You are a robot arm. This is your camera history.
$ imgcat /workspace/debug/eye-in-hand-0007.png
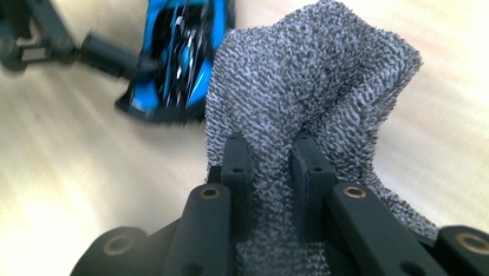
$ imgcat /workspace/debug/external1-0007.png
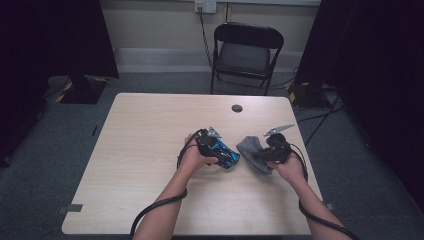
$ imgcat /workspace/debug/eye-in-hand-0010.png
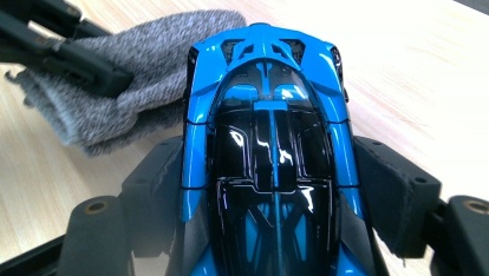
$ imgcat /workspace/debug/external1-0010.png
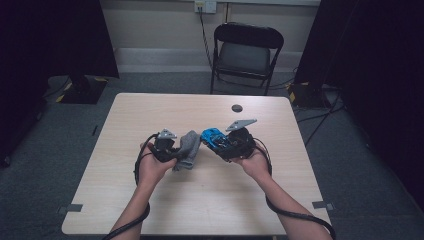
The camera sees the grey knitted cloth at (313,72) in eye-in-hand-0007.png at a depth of 87 mm.
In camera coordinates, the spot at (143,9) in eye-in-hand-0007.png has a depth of 232 mm.
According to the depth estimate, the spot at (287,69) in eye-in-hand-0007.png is 87 mm from the camera.
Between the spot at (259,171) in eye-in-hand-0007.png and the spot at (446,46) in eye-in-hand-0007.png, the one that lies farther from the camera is the spot at (446,46) in eye-in-hand-0007.png.
